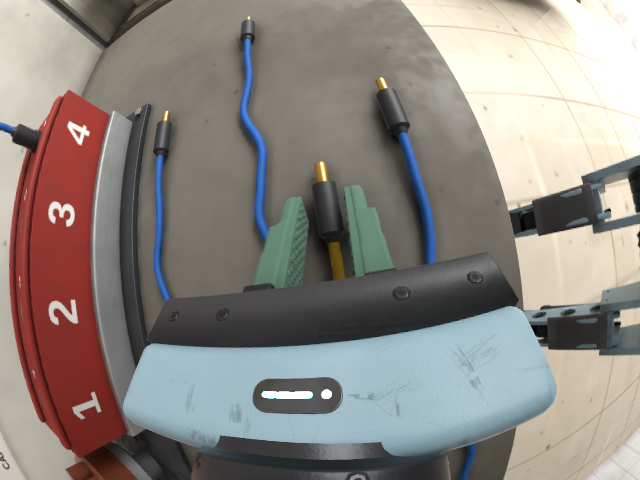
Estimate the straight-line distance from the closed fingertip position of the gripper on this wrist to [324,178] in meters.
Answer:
0.018

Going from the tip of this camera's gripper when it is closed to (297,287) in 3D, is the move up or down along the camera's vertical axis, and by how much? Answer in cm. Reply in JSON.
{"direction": "down", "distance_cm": 3.5}

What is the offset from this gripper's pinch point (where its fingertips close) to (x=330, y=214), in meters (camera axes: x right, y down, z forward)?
(0.003, 0.006, -0.005)

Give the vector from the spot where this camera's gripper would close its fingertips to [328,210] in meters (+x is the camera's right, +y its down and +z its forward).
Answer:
(0.002, 0.004, -0.005)

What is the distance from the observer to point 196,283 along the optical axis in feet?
0.569

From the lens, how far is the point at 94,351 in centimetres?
13.1

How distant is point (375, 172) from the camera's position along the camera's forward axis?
0.160m

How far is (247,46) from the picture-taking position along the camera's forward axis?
185mm

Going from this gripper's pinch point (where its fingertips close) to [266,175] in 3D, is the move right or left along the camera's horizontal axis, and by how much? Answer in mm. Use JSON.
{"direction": "left", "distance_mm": 43}

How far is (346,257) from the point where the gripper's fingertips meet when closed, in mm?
36

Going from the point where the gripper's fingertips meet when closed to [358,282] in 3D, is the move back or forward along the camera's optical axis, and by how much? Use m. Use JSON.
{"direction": "back", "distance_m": 0.086}

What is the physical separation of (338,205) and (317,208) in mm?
13

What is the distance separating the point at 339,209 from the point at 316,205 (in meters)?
0.014

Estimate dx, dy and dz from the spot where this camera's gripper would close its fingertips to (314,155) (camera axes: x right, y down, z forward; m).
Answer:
(-0.007, -0.039, 0.018)

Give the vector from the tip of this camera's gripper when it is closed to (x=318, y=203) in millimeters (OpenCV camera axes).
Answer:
(-4, -1, -2)

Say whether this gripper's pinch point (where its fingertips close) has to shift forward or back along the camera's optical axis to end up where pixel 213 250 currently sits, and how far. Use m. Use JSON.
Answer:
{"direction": "forward", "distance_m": 0.023}

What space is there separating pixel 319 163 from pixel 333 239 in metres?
0.051

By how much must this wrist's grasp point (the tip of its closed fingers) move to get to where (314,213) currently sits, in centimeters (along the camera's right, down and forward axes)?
(-0.7, 0.4, 1.3)

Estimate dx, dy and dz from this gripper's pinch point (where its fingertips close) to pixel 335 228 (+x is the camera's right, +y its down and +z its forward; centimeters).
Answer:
(0.6, 1.5, -0.6)

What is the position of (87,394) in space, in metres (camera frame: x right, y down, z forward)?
(-0.189, 0.126, 0.107)
